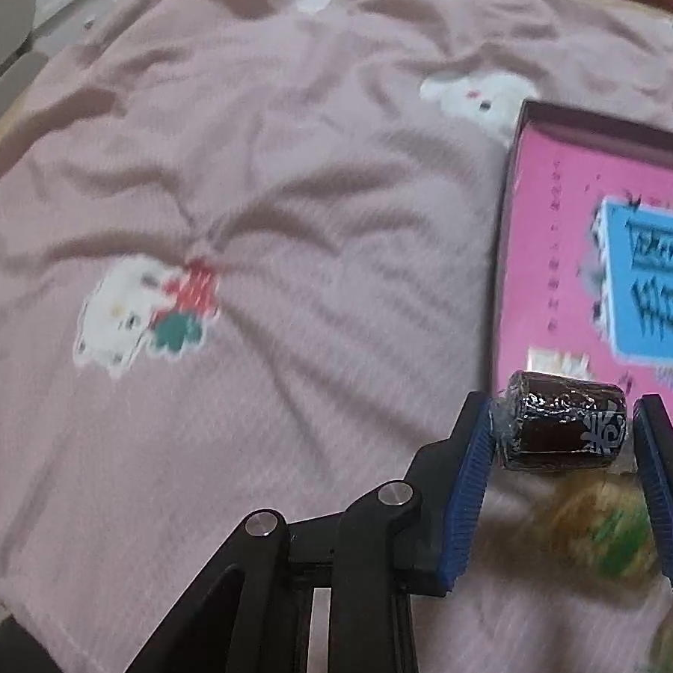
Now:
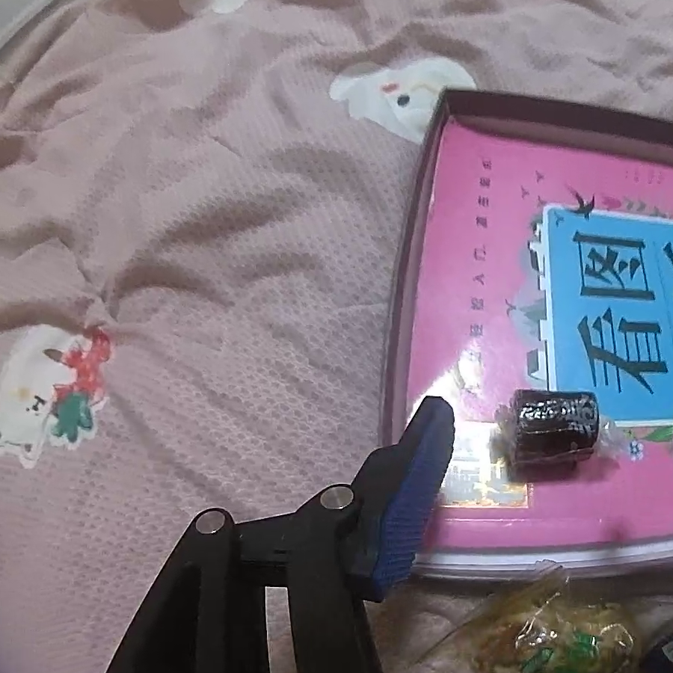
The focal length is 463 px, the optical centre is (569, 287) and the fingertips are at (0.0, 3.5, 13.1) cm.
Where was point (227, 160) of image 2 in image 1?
[336, 136]
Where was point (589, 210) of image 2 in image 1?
[637, 205]
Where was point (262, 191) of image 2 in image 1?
[374, 163]
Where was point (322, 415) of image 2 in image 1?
[430, 336]
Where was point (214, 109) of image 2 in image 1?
[320, 93]
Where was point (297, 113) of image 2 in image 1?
[397, 106]
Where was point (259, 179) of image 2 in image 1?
[369, 153]
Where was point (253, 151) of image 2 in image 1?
[362, 131]
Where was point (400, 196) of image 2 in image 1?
[491, 180]
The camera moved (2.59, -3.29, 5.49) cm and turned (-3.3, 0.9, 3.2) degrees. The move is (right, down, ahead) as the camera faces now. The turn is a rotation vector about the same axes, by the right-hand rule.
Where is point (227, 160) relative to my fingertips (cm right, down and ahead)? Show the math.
Match in image 1: (336, 136)
Lens distortion: too large to triangulate
Depth ≈ 18.6 cm
Right of the camera ≈ -17.8 cm
Down from the camera ≈ -6.6 cm
From the fingertips = (right, down, depth) - fingertips = (-17.8, -6.6, 18.6) - (0.0, 3.5, 13.1) = (-17.8, -10.1, 5.5) cm
Is that point where the fingertips would close? no
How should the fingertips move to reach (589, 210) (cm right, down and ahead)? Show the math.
Match in image 1: (637, 205)
Lens distortion: small
With the camera's turn undone = (637, 205) rotated by (3.3, -0.9, -3.2) degrees = (625, 174)
Shift in x = 625 - 589 = 36 px
Pixels from centre = 625 - 569 = 56 px
Depth = (focal length × move right - pixels from centre × move ahead) / shift = (463 × 2.59 - 56 × 5.49) / 36 = (1199.17 - 307.44) / 36 = 891.73 / 36 = 24.8 cm
Right of the camera = (x - centre x) × depth / focal length = (589 - 569) × 24.8 / 463 = 1.1 cm
Down from the camera = (y - centre y) × depth / focal length = (210 - 287) × 24.8 / 463 = -4.1 cm
From the fingertips = (right, down, depth) - fingertips = (1.1, -4.1, 24.8) - (0.0, 3.5, 13.1) = (1.1, -7.6, 11.7) cm
Is that point where the fingertips would close? no
